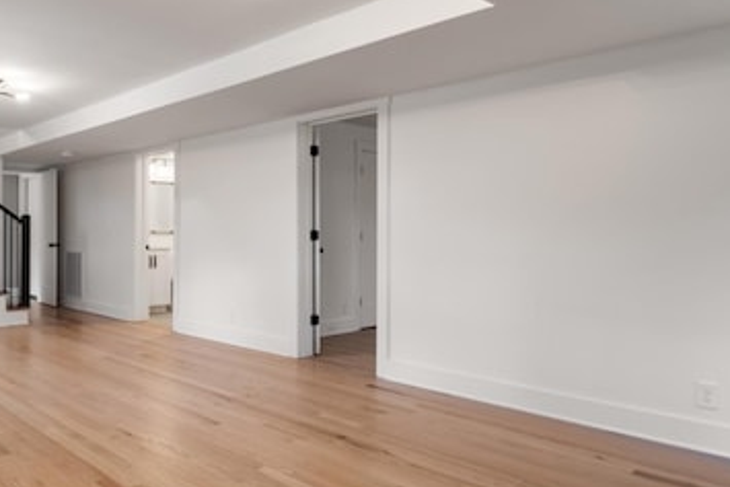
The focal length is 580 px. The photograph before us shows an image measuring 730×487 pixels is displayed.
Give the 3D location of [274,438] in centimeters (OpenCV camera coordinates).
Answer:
(-54, 112, 333)

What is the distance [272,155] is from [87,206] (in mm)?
4136

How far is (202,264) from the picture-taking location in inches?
253

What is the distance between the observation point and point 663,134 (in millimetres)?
3706

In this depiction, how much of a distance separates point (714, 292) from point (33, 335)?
634 centimetres

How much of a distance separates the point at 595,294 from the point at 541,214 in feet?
1.99

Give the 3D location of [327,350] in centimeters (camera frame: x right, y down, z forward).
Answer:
(-42, 107, 591)

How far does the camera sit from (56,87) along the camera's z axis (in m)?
5.04

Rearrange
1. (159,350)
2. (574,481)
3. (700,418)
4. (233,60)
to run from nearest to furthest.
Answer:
(574,481), (700,418), (233,60), (159,350)

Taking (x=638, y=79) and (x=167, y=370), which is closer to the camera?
(x=638, y=79)

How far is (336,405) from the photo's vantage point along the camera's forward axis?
4.05m

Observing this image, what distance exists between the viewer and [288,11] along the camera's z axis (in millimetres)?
3550

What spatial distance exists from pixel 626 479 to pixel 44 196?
917 centimetres

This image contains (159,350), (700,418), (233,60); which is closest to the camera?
(700,418)

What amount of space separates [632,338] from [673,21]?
70.4 inches

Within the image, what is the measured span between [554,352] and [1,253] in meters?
7.32

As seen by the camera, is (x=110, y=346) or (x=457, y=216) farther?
(x=110, y=346)

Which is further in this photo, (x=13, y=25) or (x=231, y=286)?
(x=231, y=286)

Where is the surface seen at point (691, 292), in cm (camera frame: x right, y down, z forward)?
(177, 27, 363)

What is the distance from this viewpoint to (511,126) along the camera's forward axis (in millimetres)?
4255

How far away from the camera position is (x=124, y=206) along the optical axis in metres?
7.51

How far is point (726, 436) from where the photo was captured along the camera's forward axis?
139 inches

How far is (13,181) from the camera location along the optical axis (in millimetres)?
9894
